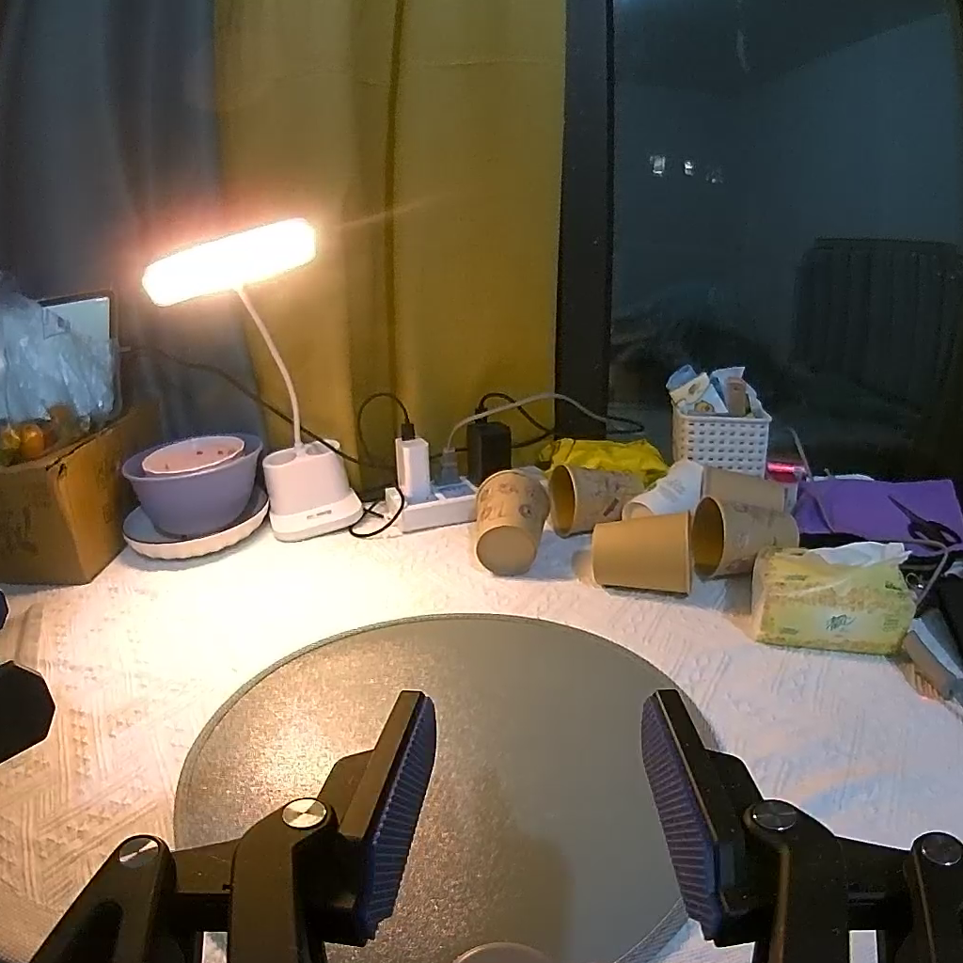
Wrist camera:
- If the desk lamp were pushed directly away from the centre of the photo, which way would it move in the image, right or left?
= left
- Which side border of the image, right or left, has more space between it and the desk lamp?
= right
